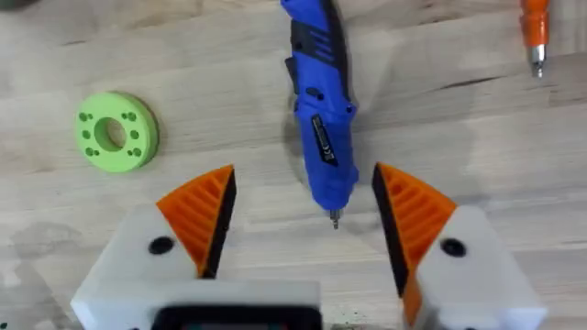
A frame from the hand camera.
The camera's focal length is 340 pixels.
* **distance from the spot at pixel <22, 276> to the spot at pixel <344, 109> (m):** 0.488
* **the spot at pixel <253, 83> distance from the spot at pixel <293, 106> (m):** 0.047
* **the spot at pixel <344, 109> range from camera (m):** 0.301
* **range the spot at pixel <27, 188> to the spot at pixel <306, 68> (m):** 0.384
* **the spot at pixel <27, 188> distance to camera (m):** 0.417
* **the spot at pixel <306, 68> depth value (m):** 0.295
